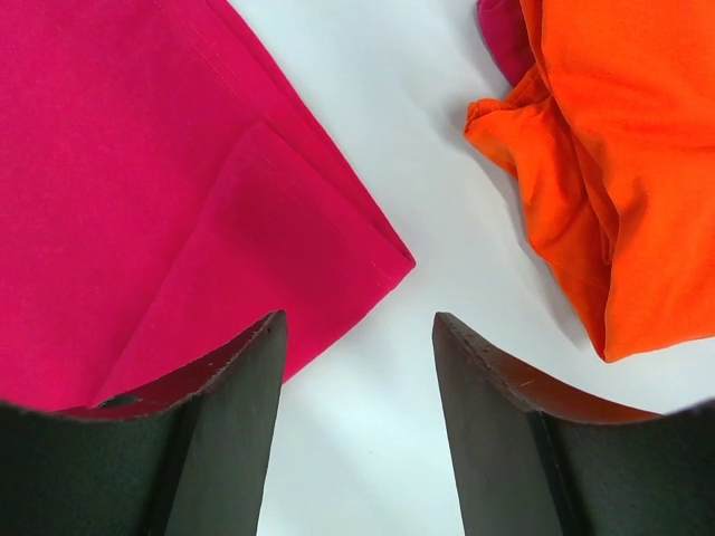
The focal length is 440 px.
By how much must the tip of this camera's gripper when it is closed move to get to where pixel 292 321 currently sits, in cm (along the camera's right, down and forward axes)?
(-4.0, 1.3, 10.9)

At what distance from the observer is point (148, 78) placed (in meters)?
0.248

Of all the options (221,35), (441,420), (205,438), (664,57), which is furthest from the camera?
(441,420)

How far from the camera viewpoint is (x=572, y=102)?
0.196 meters

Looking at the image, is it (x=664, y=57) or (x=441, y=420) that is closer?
(x=664, y=57)

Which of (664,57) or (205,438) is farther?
(664,57)

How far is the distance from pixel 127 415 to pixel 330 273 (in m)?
0.191

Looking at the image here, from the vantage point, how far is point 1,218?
0.258 m

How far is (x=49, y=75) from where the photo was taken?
0.816 ft

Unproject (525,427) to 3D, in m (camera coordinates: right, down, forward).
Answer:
(0.025, 0.024, 0.067)

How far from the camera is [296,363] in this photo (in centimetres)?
26.2

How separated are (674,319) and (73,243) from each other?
0.330 metres

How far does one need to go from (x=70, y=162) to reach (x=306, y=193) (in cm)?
14.2

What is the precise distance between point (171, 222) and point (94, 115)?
0.248 ft

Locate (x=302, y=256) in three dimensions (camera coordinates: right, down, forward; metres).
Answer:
(-0.035, -0.008, 0.253)

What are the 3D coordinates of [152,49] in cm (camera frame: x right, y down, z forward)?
(-12.0, -12.6, 24.6)

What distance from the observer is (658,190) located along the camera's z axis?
18.2 cm

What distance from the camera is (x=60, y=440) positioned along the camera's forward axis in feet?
0.146

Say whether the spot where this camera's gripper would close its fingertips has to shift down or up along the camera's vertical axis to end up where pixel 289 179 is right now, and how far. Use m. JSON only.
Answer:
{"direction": "up", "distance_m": 0.069}

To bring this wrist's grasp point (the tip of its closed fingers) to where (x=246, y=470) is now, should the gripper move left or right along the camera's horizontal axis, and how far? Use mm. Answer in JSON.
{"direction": "left", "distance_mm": 26}

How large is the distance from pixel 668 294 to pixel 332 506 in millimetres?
229

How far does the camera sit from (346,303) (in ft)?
0.837

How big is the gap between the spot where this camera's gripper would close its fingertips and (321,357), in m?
0.128

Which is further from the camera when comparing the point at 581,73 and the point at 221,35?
the point at 221,35

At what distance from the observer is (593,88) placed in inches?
7.56

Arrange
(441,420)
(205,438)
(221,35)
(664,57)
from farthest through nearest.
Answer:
(441,420), (221,35), (664,57), (205,438)

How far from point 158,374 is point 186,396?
209 mm
